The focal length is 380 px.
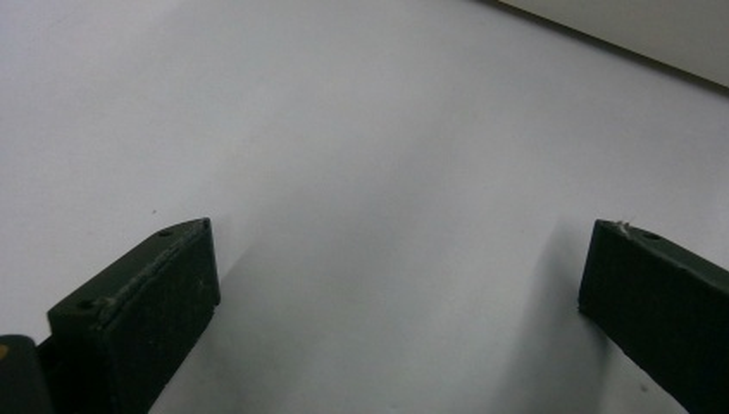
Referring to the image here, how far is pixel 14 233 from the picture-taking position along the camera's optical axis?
0.109 meters

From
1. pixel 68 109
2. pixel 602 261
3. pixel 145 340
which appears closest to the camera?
pixel 145 340

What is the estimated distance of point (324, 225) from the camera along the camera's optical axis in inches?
4.34

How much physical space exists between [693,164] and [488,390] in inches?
3.87

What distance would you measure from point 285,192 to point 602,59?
12.5 cm

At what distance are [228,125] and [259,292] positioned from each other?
59 millimetres

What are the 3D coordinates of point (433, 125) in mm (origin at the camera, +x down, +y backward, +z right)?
(-27, -126, 23)

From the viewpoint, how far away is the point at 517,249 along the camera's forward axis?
0.107m

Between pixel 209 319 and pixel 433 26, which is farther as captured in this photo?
pixel 433 26

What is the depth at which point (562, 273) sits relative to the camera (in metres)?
0.104

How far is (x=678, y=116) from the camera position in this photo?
0.126 metres

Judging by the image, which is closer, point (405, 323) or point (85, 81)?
point (405, 323)

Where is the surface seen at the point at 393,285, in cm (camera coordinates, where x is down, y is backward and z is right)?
(2.1, -10.2, 0.8)

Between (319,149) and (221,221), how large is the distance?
0.038 meters

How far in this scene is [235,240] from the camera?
0.108 meters

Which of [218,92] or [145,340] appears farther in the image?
[218,92]

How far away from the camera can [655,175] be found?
117 millimetres

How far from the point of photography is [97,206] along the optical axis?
113 millimetres

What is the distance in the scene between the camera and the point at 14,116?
0.127 meters

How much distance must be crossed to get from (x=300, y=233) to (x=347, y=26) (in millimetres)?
88

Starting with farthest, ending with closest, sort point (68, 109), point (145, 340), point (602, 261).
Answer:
point (68, 109) → point (602, 261) → point (145, 340)

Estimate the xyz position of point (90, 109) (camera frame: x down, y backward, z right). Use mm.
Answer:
(-34, -129, -95)

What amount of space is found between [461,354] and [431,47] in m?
0.109
